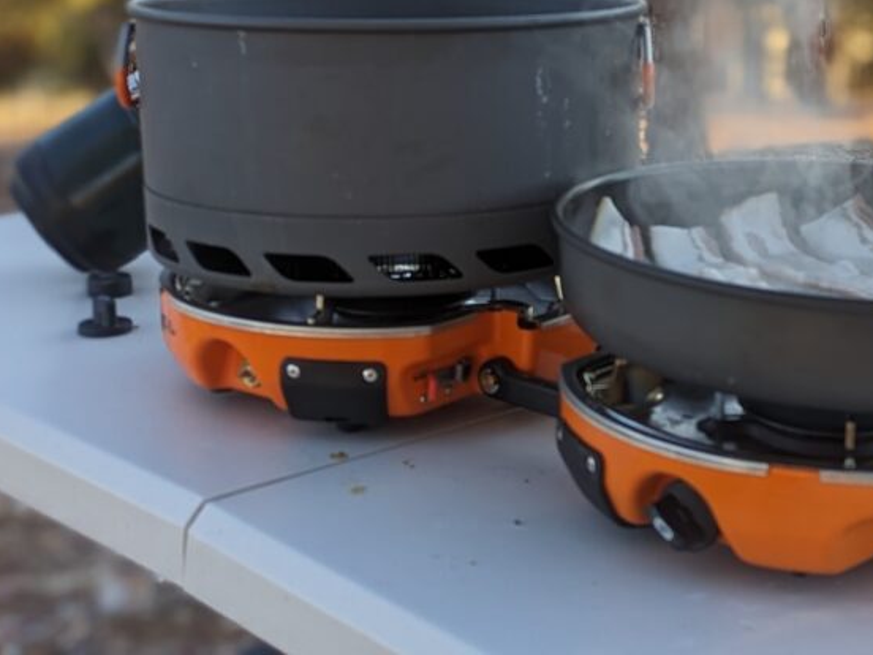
depth of the frying pan rim @ (856, 304)	86.5 cm
